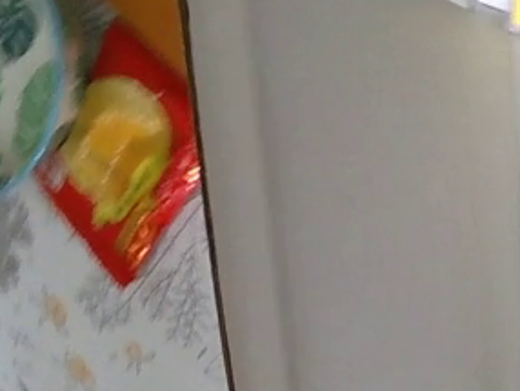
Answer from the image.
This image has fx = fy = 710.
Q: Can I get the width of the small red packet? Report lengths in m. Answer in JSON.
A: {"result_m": 0.065}
